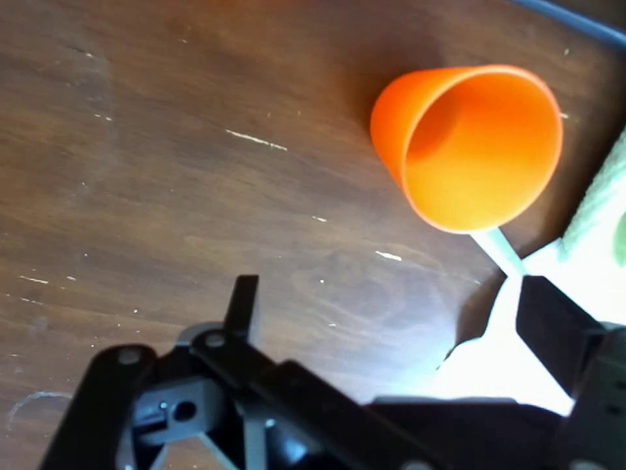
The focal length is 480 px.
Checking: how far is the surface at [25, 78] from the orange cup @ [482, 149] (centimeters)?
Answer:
A string stretched from the surface at [25, 78] to the orange cup @ [482, 149] would measure 25.0 centimeters.
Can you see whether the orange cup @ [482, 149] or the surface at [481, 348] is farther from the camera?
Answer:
Of the orange cup @ [482, 149] and the surface at [481, 348], the one with the larger depth is the surface at [481, 348].
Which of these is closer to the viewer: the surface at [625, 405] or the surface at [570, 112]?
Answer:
Of the surface at [625, 405] and the surface at [570, 112], nearest the camera position is the surface at [625, 405].
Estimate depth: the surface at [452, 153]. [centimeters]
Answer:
The distance between the lens and the surface at [452, 153] is 29.0 centimeters.
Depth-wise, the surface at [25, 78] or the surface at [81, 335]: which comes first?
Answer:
Looking at the surface at [25, 78] and the surface at [81, 335], the camera sits closer to the surface at [25, 78].
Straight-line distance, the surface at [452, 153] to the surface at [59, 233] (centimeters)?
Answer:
Going straight from the surface at [452, 153] to the surface at [59, 233] covers 23.9 centimeters.
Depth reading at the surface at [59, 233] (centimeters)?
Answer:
In camera coordinates, the surface at [59, 233] has a depth of 28.0 centimeters.
